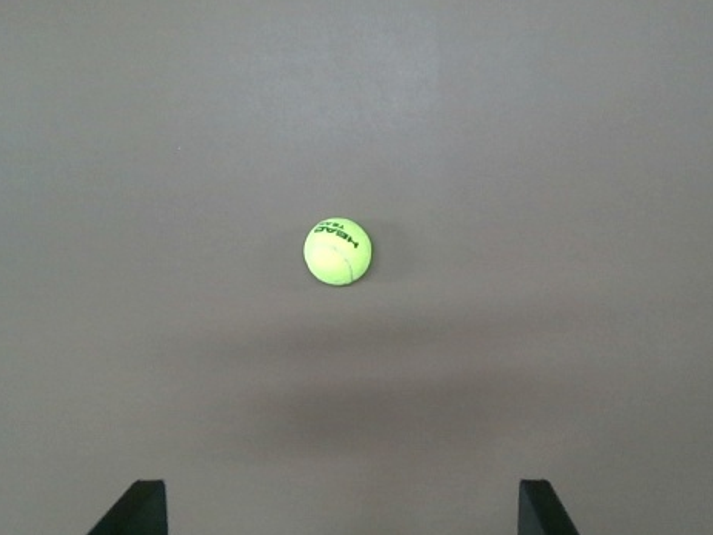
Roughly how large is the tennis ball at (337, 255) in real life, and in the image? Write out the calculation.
Real size ≈ 6.5 cm
Opposite edges: (337, 218), (337, 284)
Size in pixels = 284 - 218 = 66 px
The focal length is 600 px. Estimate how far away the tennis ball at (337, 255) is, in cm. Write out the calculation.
Depth = focal length × real size / size in pixels = 600 × 6.5 / 66 = 59.1 cm
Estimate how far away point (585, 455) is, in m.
0.658
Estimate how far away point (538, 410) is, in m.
0.650
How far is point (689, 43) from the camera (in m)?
0.592
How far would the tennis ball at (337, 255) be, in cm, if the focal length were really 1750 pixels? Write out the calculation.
Depth = focal length × real size / size in pixels = 1750 × 6.5 / 66 = 172.3 cm
